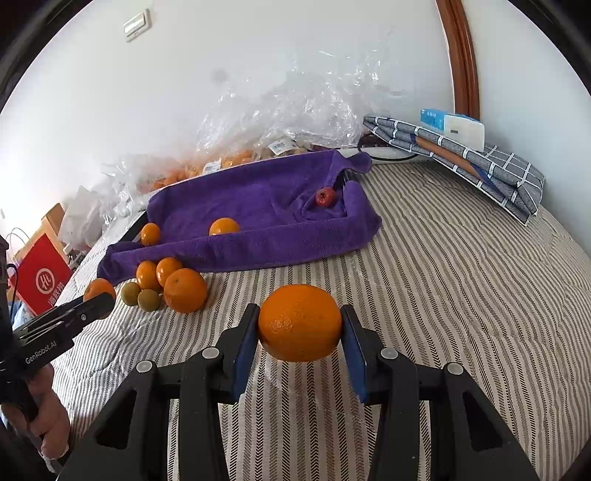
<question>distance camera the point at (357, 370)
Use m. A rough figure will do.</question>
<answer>About 0.07 m</answer>
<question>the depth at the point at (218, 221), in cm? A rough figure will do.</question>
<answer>About 23 cm</answer>
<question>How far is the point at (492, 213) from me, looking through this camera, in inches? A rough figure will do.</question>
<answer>About 8 in</answer>
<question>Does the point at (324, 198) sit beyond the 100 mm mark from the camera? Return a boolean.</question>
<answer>True</answer>
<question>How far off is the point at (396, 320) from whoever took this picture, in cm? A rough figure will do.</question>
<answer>About 15 cm</answer>
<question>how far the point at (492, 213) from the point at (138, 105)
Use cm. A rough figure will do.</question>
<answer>About 79 cm</answer>
